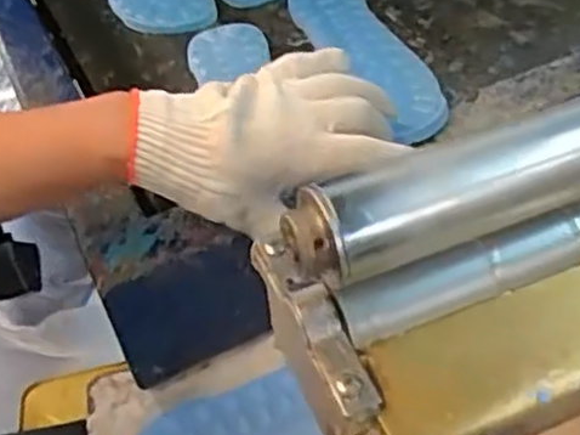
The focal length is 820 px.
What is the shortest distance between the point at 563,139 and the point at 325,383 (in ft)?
0.430

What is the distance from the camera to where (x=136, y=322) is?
517 millimetres

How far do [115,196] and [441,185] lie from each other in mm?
286

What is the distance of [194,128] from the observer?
0.439m

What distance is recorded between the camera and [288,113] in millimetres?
460

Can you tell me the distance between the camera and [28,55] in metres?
0.676

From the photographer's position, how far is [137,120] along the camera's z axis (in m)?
0.439

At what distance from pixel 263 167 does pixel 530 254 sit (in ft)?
0.537

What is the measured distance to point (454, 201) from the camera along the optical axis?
0.983ft

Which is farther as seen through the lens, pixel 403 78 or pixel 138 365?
pixel 403 78

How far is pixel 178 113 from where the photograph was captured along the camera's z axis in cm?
44.6

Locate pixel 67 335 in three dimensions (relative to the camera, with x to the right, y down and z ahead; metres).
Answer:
(-0.230, 0.122, 0.874)

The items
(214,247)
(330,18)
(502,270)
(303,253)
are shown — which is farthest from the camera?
(330,18)

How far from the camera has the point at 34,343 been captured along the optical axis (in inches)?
34.53

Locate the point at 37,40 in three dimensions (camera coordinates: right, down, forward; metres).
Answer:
(-0.209, -0.146, 0.686)

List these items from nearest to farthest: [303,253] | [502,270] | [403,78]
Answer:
1. [303,253]
2. [502,270]
3. [403,78]

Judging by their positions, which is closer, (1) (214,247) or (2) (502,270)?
(2) (502,270)

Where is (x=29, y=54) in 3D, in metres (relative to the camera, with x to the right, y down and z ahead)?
(-0.212, -0.134, 0.679)

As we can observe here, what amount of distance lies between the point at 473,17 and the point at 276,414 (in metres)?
0.360

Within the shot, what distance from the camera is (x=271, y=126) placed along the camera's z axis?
17.91 inches

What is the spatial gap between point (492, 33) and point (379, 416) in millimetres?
434

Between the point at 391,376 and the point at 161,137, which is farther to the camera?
the point at 161,137

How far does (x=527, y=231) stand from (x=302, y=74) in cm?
19.3
